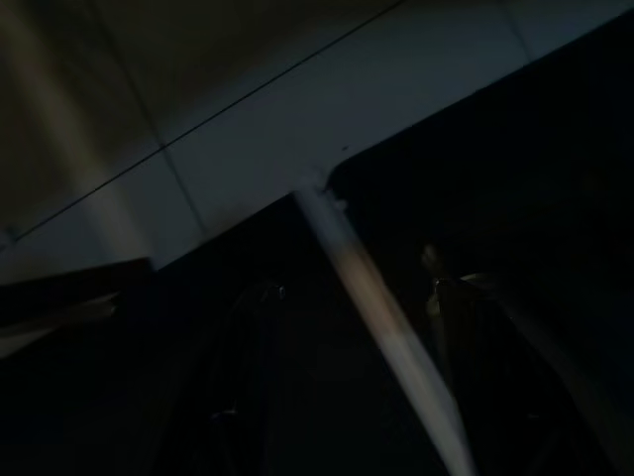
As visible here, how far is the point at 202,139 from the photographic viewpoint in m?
0.70

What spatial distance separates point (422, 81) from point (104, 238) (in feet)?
2.07

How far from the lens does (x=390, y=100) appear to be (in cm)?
62.8

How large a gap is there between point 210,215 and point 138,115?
0.805 feet

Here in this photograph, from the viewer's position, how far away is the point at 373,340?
2.209 feet

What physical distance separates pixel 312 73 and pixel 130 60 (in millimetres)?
372

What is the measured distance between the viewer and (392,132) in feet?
2.07

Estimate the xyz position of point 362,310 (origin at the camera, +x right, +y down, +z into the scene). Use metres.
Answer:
(0.068, 0.124, 0.670)

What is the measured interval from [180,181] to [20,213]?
363mm

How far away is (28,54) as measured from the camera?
31.31 inches

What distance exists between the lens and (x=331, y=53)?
643 mm

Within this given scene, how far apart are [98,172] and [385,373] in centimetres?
65.1

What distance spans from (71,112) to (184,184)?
29.6cm

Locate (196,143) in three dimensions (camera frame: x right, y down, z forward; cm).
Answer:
(-21.8, -16.2, 70.4)

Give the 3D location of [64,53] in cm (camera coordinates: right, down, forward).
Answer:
(-50.3, -35.8, 78.5)

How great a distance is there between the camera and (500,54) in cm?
59.8

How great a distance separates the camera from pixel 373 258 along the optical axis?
657 millimetres

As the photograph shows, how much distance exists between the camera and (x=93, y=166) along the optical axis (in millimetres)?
773
